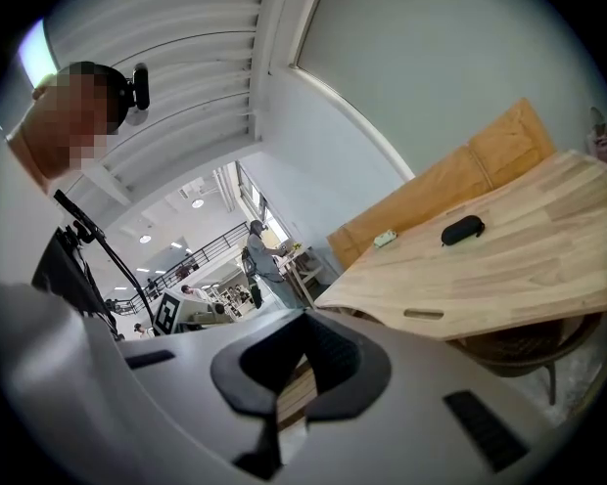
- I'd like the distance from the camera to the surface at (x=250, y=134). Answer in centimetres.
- It's about 178.1cm away.
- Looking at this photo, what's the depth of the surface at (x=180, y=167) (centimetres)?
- 143.5cm or so.
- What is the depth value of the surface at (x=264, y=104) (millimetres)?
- Close to 1313mm.
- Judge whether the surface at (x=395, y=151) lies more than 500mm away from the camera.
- Yes.
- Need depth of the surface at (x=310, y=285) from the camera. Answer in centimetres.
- Somewhere near 270.5cm.
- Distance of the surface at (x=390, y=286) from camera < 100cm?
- Yes.
